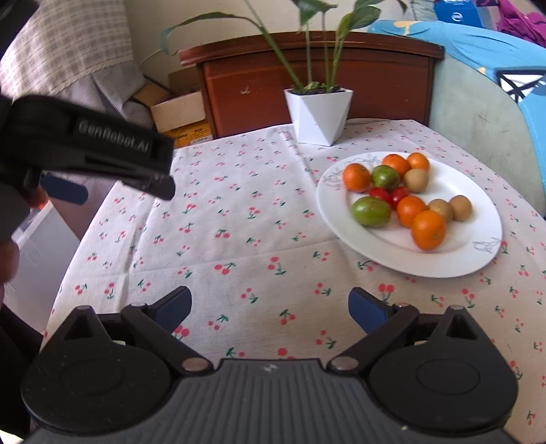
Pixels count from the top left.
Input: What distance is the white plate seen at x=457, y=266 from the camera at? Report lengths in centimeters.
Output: Roughly 15.6 centimeters
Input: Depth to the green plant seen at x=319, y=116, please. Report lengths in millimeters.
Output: Roughly 332 millimeters
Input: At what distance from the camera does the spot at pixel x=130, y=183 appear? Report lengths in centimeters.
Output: Roughly 12.6 centimeters
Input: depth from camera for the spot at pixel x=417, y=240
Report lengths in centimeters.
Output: Roughly 17.8 centimeters
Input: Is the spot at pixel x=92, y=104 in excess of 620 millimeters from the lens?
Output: No
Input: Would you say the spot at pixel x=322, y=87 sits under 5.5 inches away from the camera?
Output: No
